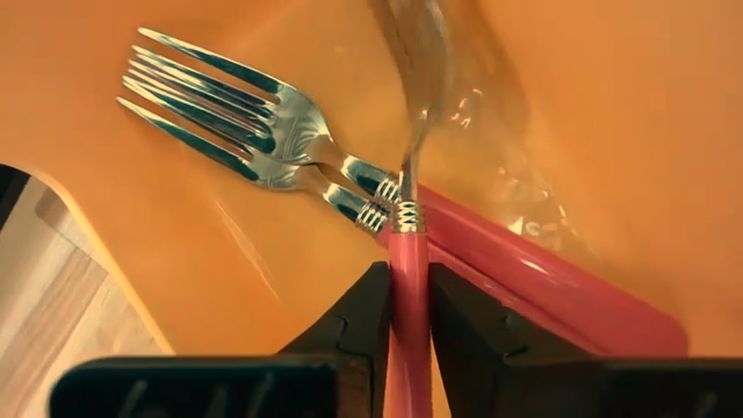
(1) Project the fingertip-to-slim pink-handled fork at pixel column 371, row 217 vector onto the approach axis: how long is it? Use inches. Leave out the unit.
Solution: 0.7
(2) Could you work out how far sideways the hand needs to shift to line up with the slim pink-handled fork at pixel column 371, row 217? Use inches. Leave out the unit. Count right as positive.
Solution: -0.5
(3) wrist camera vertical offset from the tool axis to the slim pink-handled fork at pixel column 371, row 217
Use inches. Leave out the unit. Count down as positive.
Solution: -0.5
